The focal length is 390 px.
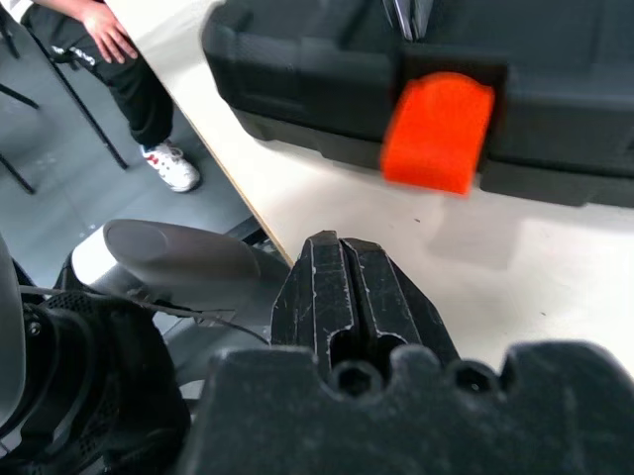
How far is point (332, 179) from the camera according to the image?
0.663ft

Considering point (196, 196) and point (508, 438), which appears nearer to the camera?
point (508, 438)

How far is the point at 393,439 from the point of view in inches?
1.92

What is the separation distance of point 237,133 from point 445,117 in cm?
14.2

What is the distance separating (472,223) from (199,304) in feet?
0.946

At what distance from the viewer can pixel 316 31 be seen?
0.486ft

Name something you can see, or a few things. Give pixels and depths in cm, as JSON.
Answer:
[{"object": "person", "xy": [110, 59], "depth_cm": 92.4}, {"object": "latch", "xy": [438, 130], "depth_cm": 12.1}]

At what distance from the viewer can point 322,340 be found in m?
0.062

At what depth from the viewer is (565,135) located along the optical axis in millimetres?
126

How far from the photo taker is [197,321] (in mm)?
405

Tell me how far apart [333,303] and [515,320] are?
114 mm

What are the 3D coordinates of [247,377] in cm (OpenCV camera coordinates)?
(-1.0, 2.1, 5.7)

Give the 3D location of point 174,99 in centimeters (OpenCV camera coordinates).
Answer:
(-9.1, -8.9, 25.8)

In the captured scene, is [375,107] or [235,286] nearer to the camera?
[375,107]

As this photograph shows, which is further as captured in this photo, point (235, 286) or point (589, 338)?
point (235, 286)

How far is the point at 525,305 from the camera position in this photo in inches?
6.02

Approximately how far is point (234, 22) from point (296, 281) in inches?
5.31

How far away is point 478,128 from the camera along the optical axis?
4.67 inches
